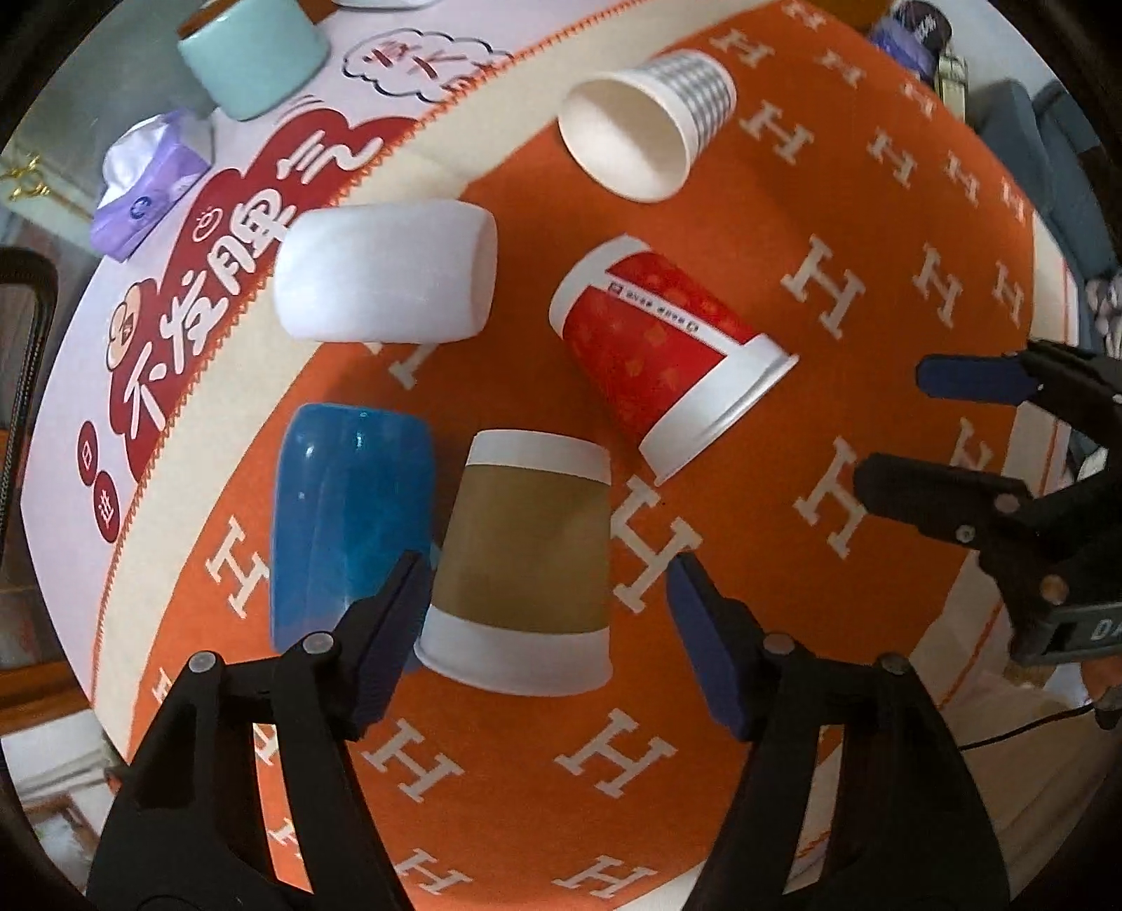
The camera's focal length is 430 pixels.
Interpolating halfway from the red paper cup located at (x=679, y=368) toward the white cup located at (x=407, y=273), is the new point to the left or right of where you started?
Left.

Is pulling the white cup located at (x=407, y=273) to the right in the photo a way to move it away from the red paper cup located at (x=679, y=368)?
No.

With the least rotation, the arm should get the blue cup located at (x=356, y=472) off the edge of the image. Should the camera yaw right or left?
Right.

